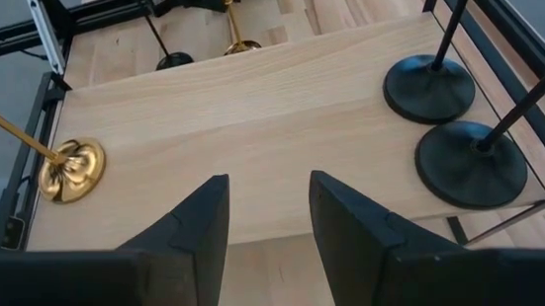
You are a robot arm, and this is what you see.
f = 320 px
**How far do the fingertips need to slide left or right to match up with the black holder seen at column 472, row 164?
Options: right 0.152 m | left 0.152 m**
right 0.152 m

**Operator check: the brass holder seen at column 71, row 171 left or right of TCP?
Options: left | right**
left

**By how much should the gripper move forward to bring its tips level with the black holder seen at column 472, row 164?
Options: 0.106 m | 0.065 m**
0.106 m

**Along the viewing direction, how far away is the brass holder seen at column 71, row 171?
Options: 0.292 m | 0.148 m | 0.075 m | 0.038 m**
0.292 m

